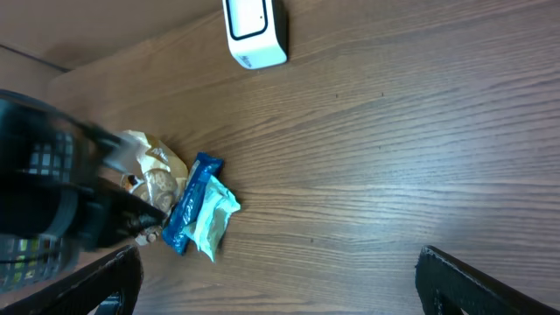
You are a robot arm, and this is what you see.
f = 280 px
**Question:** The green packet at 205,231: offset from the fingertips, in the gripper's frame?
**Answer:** 11.7 cm to the left, then 22.6 cm down, then 29.0 cm forward

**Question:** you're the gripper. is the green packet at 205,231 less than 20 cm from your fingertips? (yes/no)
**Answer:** no

